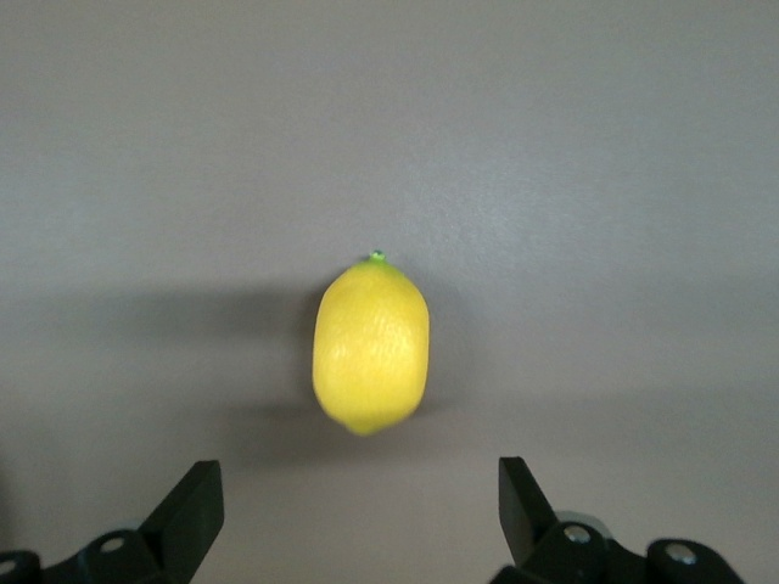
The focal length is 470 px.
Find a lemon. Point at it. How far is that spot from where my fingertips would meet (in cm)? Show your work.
Where the fingertips would meet: at (361, 465), depth ~ 16.4 cm
Lemon: at (371, 335), depth ~ 21.4 cm
Forward = object depth - fingertip depth = 21.4 - 16.4 = 5.0 cm
Right of the fingertips ~ 0.1 cm
Down from the fingertips ~ -4.1 cm
Straight-line distance = sqrt(forward**2 + right**2 + down**2) = sqrt(5.0**2 + 0.1**2 + (-4.1)**2) = 6.5 cm
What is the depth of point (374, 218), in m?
0.26
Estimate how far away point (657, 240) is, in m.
0.27
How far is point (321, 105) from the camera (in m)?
0.26
